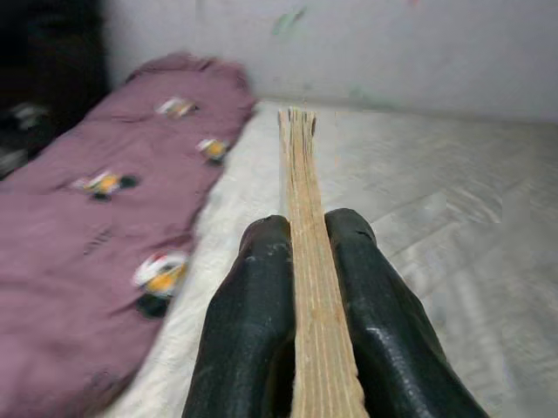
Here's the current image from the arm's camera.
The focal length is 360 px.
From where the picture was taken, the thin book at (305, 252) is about 77 mm away.
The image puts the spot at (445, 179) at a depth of 935 mm.
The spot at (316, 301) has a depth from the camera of 66 mm.
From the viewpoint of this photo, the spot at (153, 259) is 611 mm away.
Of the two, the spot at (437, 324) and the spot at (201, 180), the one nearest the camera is the spot at (437, 324).
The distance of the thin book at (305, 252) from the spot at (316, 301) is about 14 mm.
